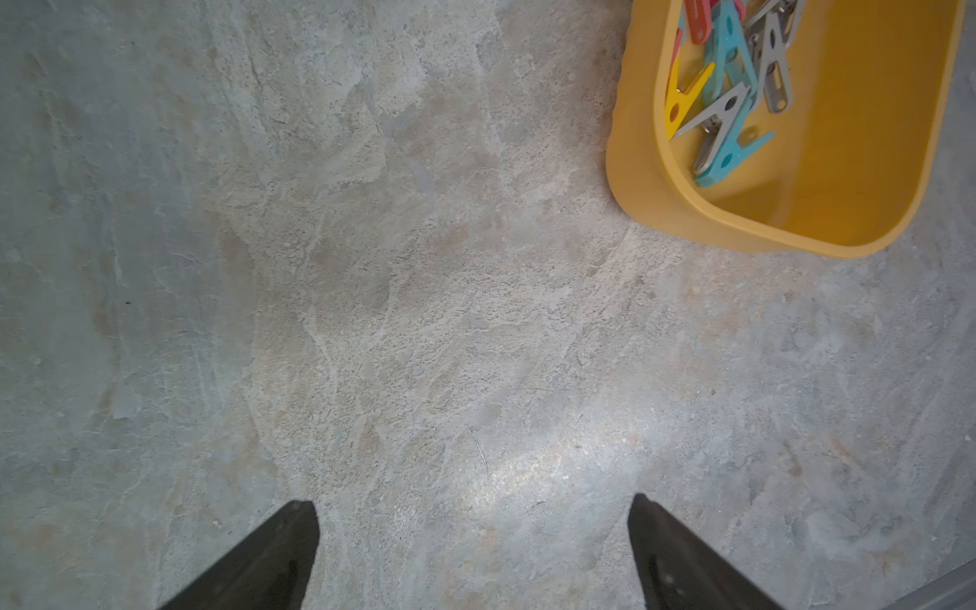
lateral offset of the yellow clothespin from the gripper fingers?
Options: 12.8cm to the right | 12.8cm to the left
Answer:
12.8cm to the right
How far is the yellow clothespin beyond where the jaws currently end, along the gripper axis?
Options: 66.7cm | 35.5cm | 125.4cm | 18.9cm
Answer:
18.9cm
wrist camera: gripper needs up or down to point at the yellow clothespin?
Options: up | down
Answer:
up
